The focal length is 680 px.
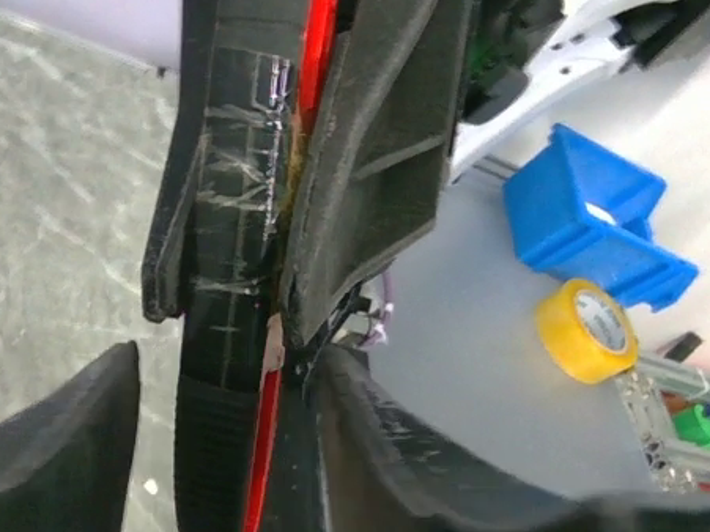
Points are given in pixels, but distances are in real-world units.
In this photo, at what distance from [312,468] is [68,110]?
14.96 inches

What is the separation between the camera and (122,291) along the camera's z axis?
0.52 meters

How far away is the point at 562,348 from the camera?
2.650 ft

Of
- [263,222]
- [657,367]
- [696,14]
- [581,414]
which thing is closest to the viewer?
[263,222]

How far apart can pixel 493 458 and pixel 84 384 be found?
23.61 inches

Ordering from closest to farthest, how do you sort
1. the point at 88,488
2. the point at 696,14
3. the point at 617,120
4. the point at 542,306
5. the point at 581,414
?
1. the point at 88,488
2. the point at 696,14
3. the point at 581,414
4. the point at 542,306
5. the point at 617,120

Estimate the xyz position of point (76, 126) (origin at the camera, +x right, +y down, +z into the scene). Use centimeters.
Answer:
(-25.0, -12.5, 58.3)

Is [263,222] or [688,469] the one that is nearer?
[263,222]

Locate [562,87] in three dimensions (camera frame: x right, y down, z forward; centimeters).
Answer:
(13.8, -12.1, 48.5)

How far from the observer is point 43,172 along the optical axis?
53.4cm

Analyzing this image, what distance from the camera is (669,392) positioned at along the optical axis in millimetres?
910

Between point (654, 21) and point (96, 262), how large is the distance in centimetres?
42.8

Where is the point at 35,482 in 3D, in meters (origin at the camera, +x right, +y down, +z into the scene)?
(-0.037, 0.025, 0.074)

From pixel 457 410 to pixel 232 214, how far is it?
1.902 feet

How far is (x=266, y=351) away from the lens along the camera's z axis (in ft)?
0.40

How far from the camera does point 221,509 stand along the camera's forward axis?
13.1cm

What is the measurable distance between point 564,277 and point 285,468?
1.690ft

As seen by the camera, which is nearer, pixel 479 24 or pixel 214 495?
pixel 214 495

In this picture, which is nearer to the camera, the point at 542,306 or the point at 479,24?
the point at 479,24

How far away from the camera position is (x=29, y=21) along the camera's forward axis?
62.1 cm

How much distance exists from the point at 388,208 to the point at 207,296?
6.8cm

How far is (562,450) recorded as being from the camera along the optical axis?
72.7cm

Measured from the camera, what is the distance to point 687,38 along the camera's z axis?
0.49m
